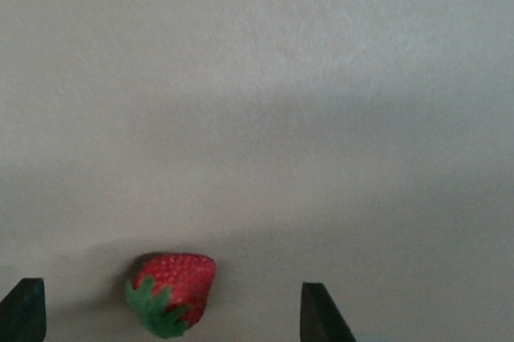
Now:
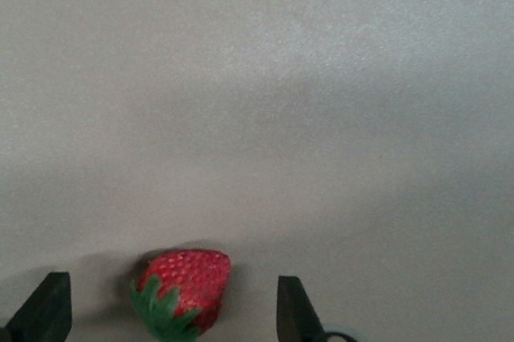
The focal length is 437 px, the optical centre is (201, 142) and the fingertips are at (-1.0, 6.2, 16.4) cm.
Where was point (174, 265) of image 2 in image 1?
[166, 266]
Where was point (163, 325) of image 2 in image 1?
[156, 319]
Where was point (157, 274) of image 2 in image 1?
[151, 274]
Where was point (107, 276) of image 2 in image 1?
[100, 270]
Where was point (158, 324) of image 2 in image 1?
[152, 318]
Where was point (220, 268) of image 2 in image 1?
[207, 270]
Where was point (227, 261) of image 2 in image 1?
[212, 264]
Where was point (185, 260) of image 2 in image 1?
[176, 263]
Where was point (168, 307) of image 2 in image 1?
[160, 303]
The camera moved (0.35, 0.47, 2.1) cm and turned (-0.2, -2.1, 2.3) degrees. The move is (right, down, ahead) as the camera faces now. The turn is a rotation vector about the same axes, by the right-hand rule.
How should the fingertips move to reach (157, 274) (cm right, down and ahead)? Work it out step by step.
In image 1: (151, 274)
Lens distortion: small
With the camera's turn undone = (151, 274) rotated by (0.2, 2.1, -2.3) degrees = (172, 273)
Shift in x = 172 − 157 = 15 px
Pixels from centre = 172 − 201 = -29 px
Depth = (focal length × move right − pixels from centre × move ahead) ÷ shift = (437 × 0.35 − (-29) × 2.1) ÷ 15 = (152.95 − (-60.9)) ÷ 15 = 213.85 ÷ 15 = 14.3 cm
Right of the camera = (x − centre x) × depth ÷ focal length = (157 − 201) × 14.3 ÷ 437 = -1.4 cm
Down from the camera = (y − centre y) × depth ÷ focal length = (274 − 142) × 14.3 ÷ 437 = 4.3 cm
From the fingertips = (right, down, depth) − fingertips = (-1.4, 4.3, 14.3) − (-1.0, 6.2, 16.4) = (-0.4, -1.9, -2.1) cm
Would the fingertips close on that exact spot? no
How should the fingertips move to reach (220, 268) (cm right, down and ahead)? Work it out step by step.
In image 1: (207, 270)
Lens distortion: small
With the camera's turn undone = (207, 270) rotated by (0.2, 2.1, -2.3) degrees = (228, 268)
Shift in x = 228 − 220 = 8 px, too small to triangulate
Depth ≈ 16.0 cm
Right of the camera = (x − centre x) × depth ÷ focal length = (220 − 201) × 16.0 ÷ 437 = 0.7 cm
Down from the camera = (y − centre y) × depth ÷ focal length = (268 − 142) × 16.0 ÷ 437 = 4.6 cm
From the fingertips = (right, down, depth) − fingertips = (0.7, 4.6, 16.0) − (-1.0, 6.2, 16.4) = (1.7, -1.6, -0.4) cm
Would the fingertips close on that exact spot? maybe
